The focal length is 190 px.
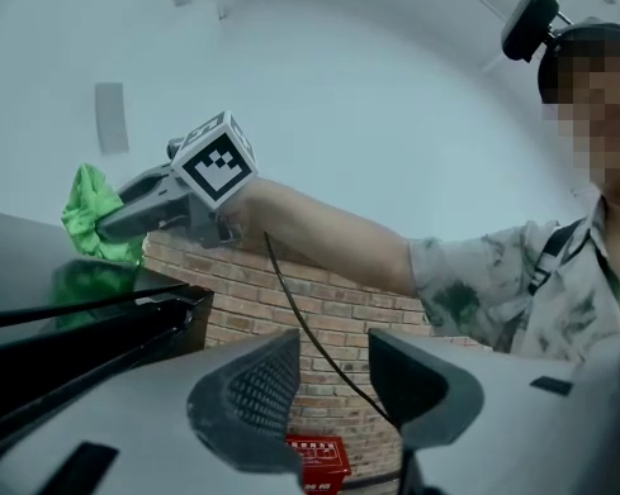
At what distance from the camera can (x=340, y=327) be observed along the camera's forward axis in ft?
2.369

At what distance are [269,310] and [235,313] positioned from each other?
0.126m

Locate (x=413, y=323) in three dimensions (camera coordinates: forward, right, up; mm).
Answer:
(762, 460, -354)

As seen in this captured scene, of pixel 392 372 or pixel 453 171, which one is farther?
pixel 453 171

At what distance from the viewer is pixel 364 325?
0.734 metres

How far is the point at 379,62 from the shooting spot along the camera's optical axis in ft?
2.194

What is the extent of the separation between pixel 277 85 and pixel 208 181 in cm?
68.4

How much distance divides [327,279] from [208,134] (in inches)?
25.39

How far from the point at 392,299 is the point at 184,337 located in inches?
30.31

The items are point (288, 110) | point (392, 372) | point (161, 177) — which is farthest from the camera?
point (288, 110)

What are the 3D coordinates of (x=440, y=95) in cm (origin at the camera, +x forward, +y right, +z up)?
(71.3, 69.8, 83.7)

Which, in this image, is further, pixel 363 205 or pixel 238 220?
pixel 363 205

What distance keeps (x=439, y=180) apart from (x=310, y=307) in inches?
29.38

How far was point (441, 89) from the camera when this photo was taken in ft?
2.364

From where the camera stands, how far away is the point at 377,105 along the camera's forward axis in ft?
2.111

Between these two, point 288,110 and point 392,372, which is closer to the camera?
point 392,372

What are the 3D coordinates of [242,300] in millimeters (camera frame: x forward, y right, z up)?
(683, -246, -195)

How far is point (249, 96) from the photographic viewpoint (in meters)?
0.563

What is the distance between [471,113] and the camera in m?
0.745

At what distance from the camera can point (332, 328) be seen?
0.718 m

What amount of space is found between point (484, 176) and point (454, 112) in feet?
1.321

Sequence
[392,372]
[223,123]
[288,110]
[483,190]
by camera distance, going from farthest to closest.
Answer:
1. [483,190]
2. [288,110]
3. [223,123]
4. [392,372]

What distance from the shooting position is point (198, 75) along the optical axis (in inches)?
20.88
